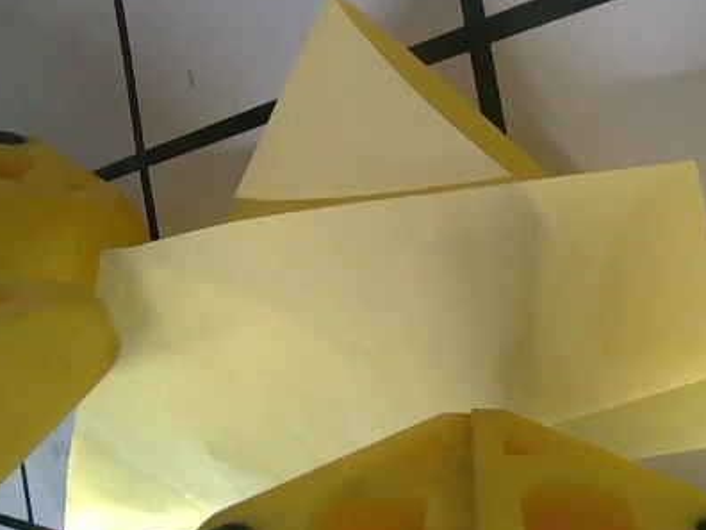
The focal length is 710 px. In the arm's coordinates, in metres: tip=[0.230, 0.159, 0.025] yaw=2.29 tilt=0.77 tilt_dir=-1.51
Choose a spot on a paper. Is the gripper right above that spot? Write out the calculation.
Paper: pixel (296, 336)
Going straight down, the gripper lands at: (535, 417)
Gap right in the image ≈ -0.032 m
Gap up in the image ≈ 0.012 m
Image right, in the arm's axes = (cos(yaw), sin(yaw)) = (cos(2.29), sin(2.29)) = (-0.659, 0.752)
Image up, in the arm's axes = (-sin(yaw), cos(yaw)) = (-0.752, -0.659)
Move = gap right × image right + gap up × image up = -0.032 × (-0.659, 0.752) + 0.012 × (-0.752, -0.659) = (0.012, -0.032) m
New position = tip + move = (0.230, 0.159) + (0.012, -0.032) = (0.242, 0.127) m
Length of the move = √(0.012² + (-0.032)²) = 0.034 m
Lined up (within 0.02 m)? 0.034 ≥ 0.02, so no
